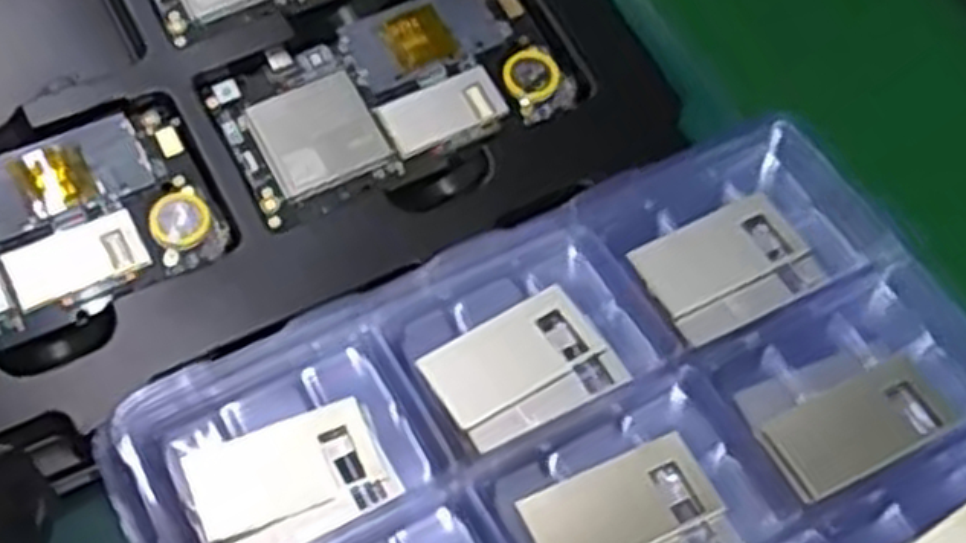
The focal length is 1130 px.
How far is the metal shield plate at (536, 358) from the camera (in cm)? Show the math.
Opposite edges: (446, 411), (597, 331)
Actual size: about 4.3 cm
Size in pixels = sqrt((597 - 446)^2 + (411 - 331)^2) = 171 px
Distance from the camera = focal length * actual size / size in pixels = 1130 * 4.3 / 171 = 28.4 cm
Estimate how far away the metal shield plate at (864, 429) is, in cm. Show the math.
Opposite edges: (779, 468), (927, 382)
Actual size: about 4.1 cm
Size in pixels = sqrt((927 - 779)^2 + (468 - 382)^2) = 171 px
Distance from the camera = focal length * actual size / size in pixels = 1130 * 4.1 / 171 = 27.1 cm
